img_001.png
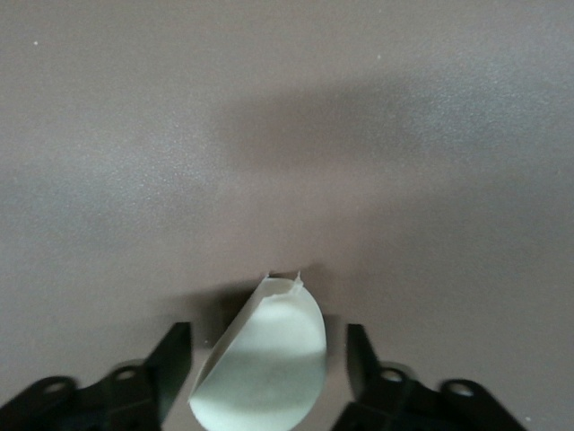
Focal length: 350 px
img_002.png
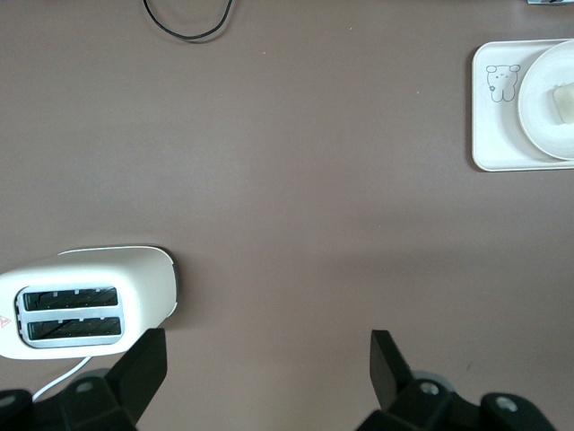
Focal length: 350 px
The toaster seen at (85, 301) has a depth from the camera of 501mm.
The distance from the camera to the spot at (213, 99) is 605mm.
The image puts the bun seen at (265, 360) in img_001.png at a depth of 135mm.
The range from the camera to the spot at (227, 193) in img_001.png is 151mm.
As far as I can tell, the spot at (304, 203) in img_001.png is 152mm from the camera.
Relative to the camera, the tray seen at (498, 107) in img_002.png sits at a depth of 609mm.
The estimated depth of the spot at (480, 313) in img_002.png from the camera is 642mm.
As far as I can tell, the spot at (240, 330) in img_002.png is 640mm from the camera.
